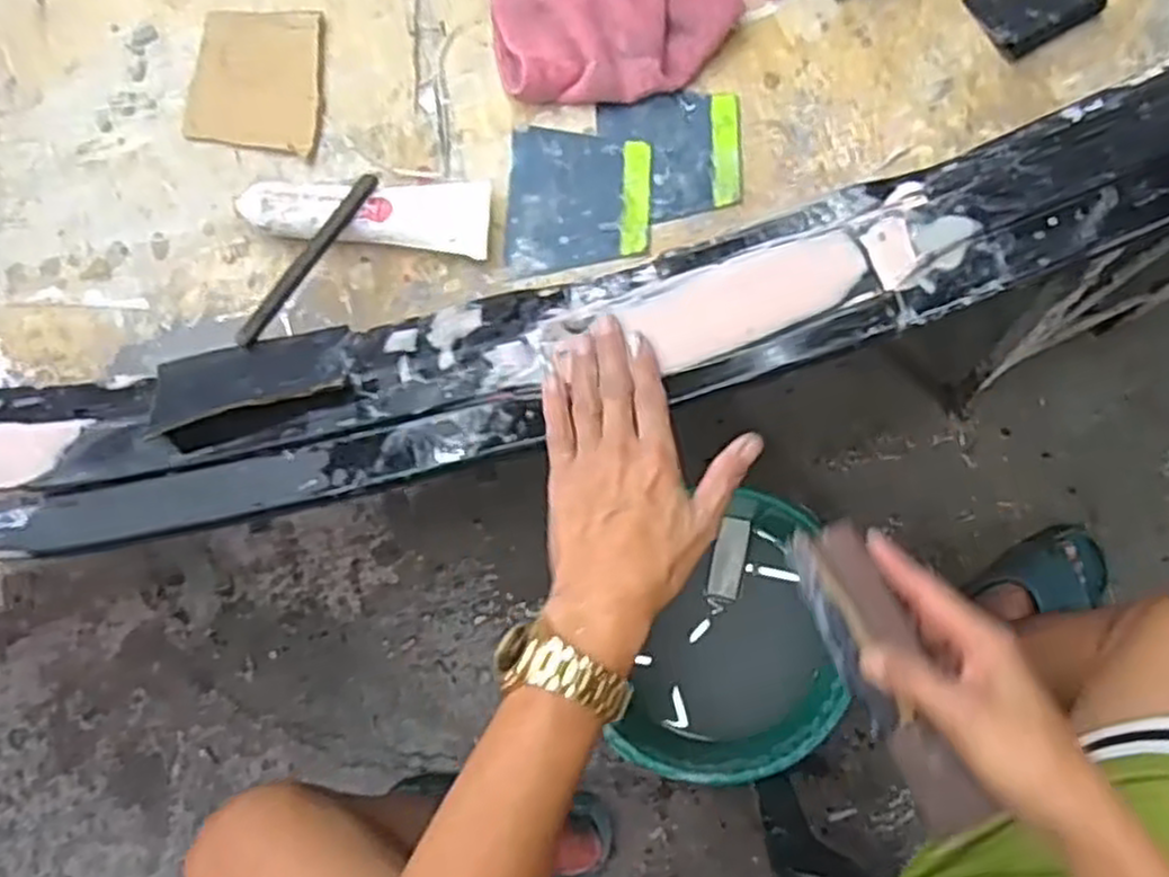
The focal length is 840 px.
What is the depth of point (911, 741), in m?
0.43
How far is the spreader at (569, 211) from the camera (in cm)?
58.3
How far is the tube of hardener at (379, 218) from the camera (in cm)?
57.2
